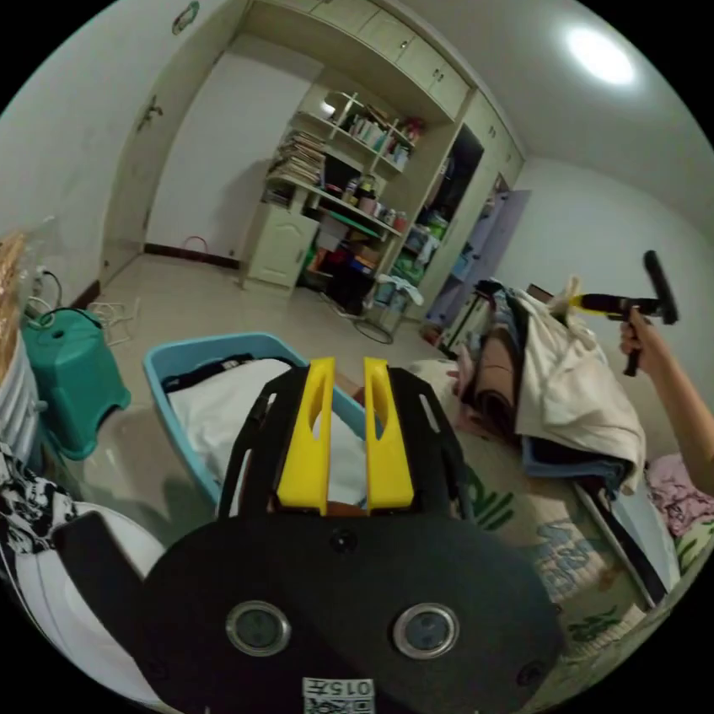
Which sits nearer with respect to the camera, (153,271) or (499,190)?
(153,271)

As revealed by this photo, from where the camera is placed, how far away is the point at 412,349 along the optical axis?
274.4 centimetres

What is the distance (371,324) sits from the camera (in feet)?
9.333

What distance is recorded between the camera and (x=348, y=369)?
173.3 centimetres

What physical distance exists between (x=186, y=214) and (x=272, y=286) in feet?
4.610

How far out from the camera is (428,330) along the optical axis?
11.240ft

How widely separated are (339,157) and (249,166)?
1045mm

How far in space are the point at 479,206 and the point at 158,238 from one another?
4.110 m

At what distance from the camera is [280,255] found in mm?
2128

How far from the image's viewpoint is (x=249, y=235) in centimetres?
232.4

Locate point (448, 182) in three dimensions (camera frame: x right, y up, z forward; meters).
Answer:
(1.171, 2.174, 2.365)

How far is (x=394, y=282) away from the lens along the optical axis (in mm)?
2263

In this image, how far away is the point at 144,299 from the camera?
1291 mm

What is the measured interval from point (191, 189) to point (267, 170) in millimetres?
894

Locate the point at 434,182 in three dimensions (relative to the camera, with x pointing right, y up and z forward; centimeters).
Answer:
(90.9, 199.6, 220.6)

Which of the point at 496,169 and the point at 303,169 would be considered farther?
the point at 496,169

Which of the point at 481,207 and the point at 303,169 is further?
the point at 481,207

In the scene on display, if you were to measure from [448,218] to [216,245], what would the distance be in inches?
116.14

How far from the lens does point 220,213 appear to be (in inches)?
84.43

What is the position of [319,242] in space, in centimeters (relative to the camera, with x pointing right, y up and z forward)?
(-42.0, 132.2, 252.3)

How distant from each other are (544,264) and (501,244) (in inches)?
28.73
